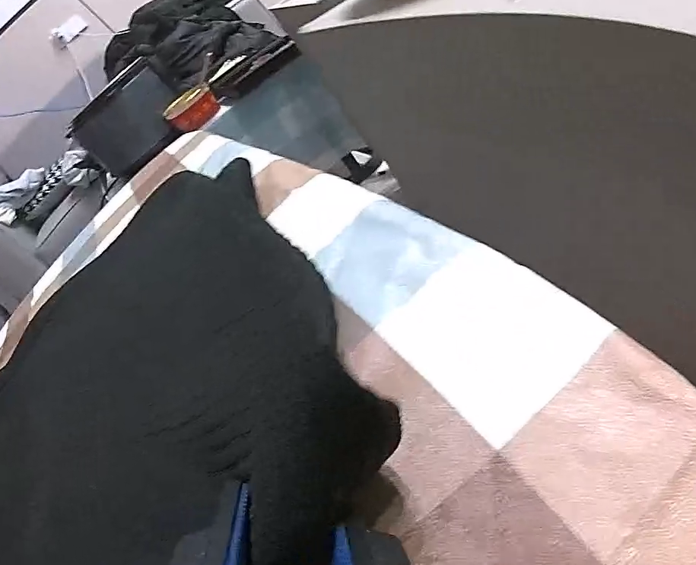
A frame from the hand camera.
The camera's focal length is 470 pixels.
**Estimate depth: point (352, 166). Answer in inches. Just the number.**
47.4

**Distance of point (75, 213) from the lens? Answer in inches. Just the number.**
59.9

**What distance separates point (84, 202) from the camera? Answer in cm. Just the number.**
151.9

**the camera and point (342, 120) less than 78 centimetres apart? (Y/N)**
N

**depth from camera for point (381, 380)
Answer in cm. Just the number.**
14.8

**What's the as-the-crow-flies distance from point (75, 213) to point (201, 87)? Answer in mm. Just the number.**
832

